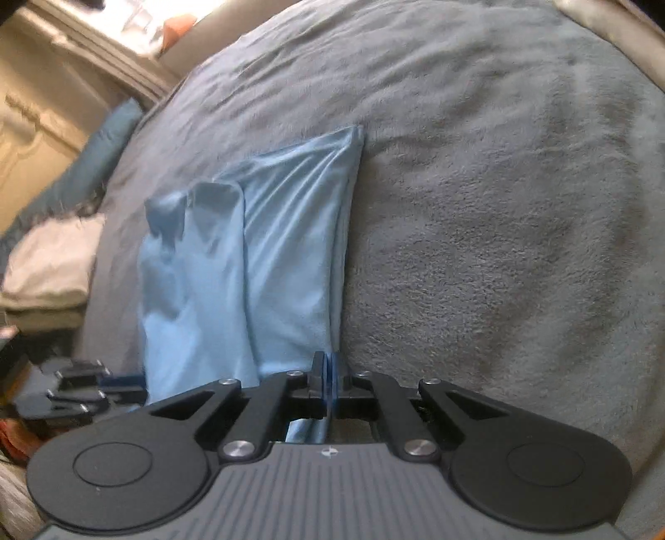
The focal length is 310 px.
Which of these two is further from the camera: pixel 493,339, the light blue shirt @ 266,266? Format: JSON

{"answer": "light blue shirt @ 266,266"}

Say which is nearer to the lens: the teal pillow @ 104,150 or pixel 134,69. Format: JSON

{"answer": "teal pillow @ 104,150"}

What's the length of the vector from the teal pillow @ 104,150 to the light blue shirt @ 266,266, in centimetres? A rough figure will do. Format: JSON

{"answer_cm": 112}

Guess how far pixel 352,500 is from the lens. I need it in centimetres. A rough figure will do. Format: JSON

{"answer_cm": 4}

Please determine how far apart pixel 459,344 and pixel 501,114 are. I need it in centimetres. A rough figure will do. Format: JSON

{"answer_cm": 16}

